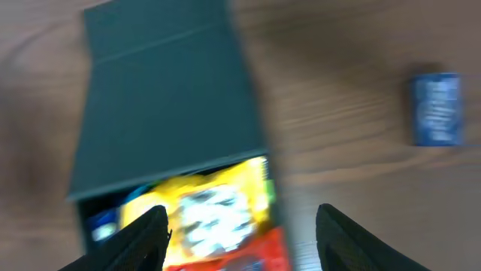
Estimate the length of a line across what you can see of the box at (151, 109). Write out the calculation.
Real size ≈ 19.2 cm
Endpoints: (81, 132), (249, 78)
Size in pixels = √((249 − 81)² + (132 − 78)²) = 176 px
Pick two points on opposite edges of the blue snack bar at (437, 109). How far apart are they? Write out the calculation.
Real size ≈ 7.6 cm
Endpoints: (436, 73), (439, 145)
Size in pixels = √((439 − 436)² + (145 − 73)²) = 72 px
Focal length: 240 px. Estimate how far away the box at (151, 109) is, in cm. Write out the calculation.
Distance from the camera = focal length × real size / size in pixels = 240 × 19.2 / 176 = 26.2 cm
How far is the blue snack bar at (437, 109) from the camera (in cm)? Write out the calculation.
Distance from the camera = focal length × real size / size in pixels = 240 × 7.6 / 72 = 25.3 cm
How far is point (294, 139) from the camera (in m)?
0.29
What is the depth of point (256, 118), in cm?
23.0
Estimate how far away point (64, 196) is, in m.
0.33
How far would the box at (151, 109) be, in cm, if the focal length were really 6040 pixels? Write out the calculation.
Distance from the camera = focal length × real size / size in pixels = 6040 × 19.2 / 176 = 658.9 cm
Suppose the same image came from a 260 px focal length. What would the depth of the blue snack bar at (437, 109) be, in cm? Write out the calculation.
Distance from the camera = focal length × real size / size in pixels = 260 × 7.6 / 72 = 27.4 cm
